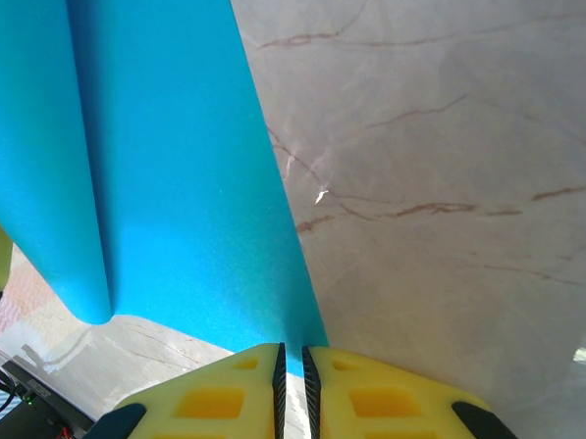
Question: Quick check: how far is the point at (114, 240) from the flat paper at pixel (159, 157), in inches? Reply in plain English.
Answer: Taking depth into account, the point at (114, 240) and the flat paper at pixel (159, 157) are 1.8 inches apart.

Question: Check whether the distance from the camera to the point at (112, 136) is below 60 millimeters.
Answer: nope

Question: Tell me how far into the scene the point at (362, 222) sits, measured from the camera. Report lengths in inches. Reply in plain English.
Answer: From the lens, the point at (362, 222) is about 2.4 inches away.

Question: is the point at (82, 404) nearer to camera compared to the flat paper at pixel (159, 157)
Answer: nope

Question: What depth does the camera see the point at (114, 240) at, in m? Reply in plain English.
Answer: Seen from the camera, the point at (114, 240) lies at a depth of 0.114 meters.

